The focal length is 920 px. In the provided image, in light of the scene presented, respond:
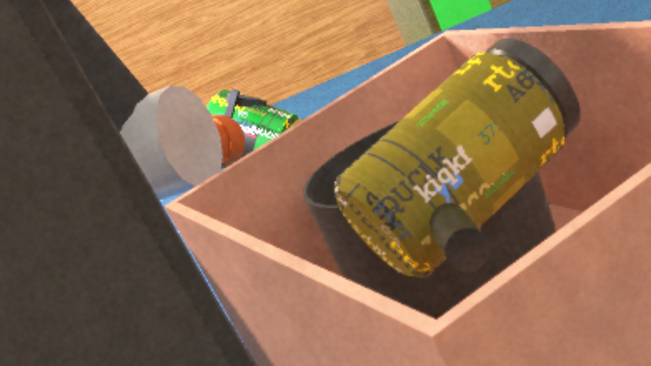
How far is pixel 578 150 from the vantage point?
74.8 cm

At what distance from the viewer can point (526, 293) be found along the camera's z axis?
40.6 centimetres

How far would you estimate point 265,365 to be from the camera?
29.85 inches

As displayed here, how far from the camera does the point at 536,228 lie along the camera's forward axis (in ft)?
2.126

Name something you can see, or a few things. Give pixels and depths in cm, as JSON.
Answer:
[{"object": "jar", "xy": [458, 152], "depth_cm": 52.2}]

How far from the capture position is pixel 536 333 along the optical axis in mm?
411

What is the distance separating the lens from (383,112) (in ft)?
2.661
